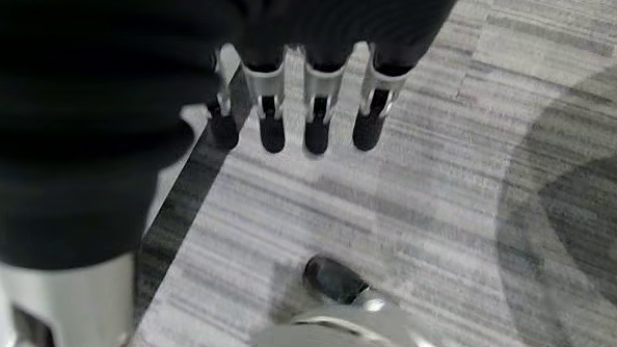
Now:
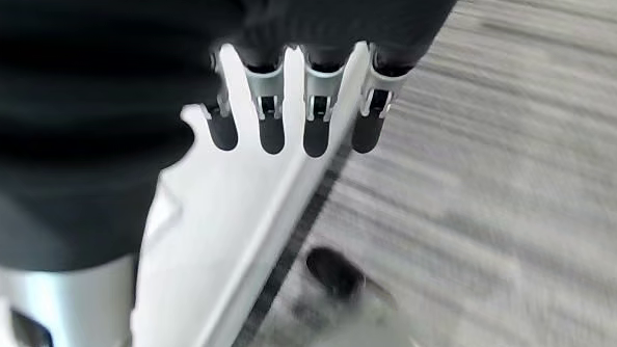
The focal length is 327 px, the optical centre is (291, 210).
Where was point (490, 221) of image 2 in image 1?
[361, 179]
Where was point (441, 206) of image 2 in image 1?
[322, 168]
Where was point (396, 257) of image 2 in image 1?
[284, 215]
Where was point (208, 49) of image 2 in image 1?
on the gripper
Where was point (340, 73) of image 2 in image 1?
on the gripper
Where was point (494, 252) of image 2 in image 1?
[364, 205]
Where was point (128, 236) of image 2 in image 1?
on the gripper
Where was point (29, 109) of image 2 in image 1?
on the gripper
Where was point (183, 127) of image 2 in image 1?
on the gripper
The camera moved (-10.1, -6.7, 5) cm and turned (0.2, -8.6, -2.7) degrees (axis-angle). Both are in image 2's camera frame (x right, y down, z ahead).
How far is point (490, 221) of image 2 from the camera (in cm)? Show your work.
Match in image 1: (361, 179)
Lens distortion: small
Without the rotation = (361, 179) rotated by (-0.2, 8.6, 2.7) degrees = (416, 183)
Parallax in x = 416 − 490 = -74 px
Pixels from centre = 416 − 291 = 125 px
Depth = (focal length × move right − pixels from centre × move ahead) ÷ parallax = (327 × (-10.1) − 125 × 5) ÷ (-74) = (-3302.7 − 625) ÷ (-74) = -3927.7 ÷ (-74) = 53.1 cm
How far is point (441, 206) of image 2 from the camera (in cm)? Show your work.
Match in image 1: (322, 168)
Lens distortion: small
Without the rotation = (322, 168) rotated by (-0.2, 8.6, 2.7) degrees = (375, 171)
Parallax in x = 375 − 441 = -66 px
Pixels from centre = 375 − 291 = 84 px
Depth = (focal length × move right − pixels from centre × move ahead) ÷ parallax = (327 × (-10.1) − 84 × 5) ÷ (-66) = (-3302.7 − 420) ÷ (-66) = -3722.7 ÷ (-66) = 56.4 cm
